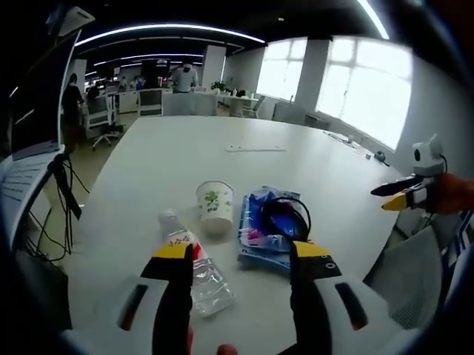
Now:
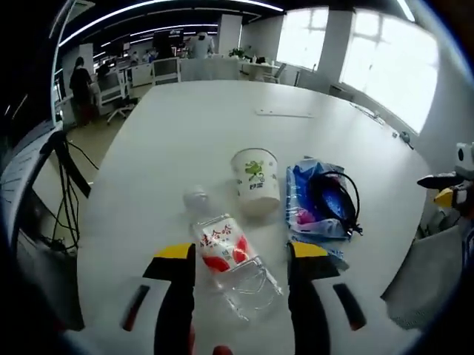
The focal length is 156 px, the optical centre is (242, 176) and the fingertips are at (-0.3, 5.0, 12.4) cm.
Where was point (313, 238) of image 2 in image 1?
[261, 251]
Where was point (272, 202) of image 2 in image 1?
[224, 222]
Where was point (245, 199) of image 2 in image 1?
[204, 220]
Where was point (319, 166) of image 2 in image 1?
[271, 193]
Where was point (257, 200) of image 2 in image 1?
[211, 220]
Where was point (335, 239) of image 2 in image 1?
[283, 253]
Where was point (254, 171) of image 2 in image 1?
[211, 199]
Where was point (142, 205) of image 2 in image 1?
[126, 222]
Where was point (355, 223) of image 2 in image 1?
[307, 239]
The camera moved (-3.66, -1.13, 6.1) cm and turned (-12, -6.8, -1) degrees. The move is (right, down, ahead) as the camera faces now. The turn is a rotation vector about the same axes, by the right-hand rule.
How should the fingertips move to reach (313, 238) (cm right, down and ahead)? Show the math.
Match in image 1: (261, 251)
Lens distortion: too large to triangulate
Depth by eye: about 18.5 cm
Right of the camera: about 9.8 cm
Down from the camera: about 8.5 cm
From the fingertips = (right, down, depth) - fingertips = (9.8, 8.5, 18.5) - (-0.3, 5.0, 12.4) = (10.1, 3.5, 6.1) cm
Between the fingers? no
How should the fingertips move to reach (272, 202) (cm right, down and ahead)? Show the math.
Match in image 1: (224, 222)
Lens distortion: small
Without the rotation = (224, 222) rotated by (12, 6.8, 1) degrees = (242, 188)
Disparity in x = 242 - 272 = -30 px
Pixels from centre = 242 - 242 = 0 px
Depth = (focal length * move right - pixels from centre * move ahead) / disparity = (156 * (-3.66) - 0 * 6.1) / (-30) = (-570.96 - 0) / (-30) = -570.96 / (-30) = 19.0 cm
Right of the camera = (x - centre x) * depth / focal length = (272 - 242) * 19.0 / 156 = 3.7 cm
Down from the camera = (y - centre y) * depth / focal length = (202 - 176) * 19.0 / 156 = 3.2 cm
From the fingertips = (right, down, depth) - fingertips = (3.7, 3.2, 19.0) - (-0.3, 5.0, 12.4) = (4.0, -1.8, 6.6) cm
Between the fingers? no
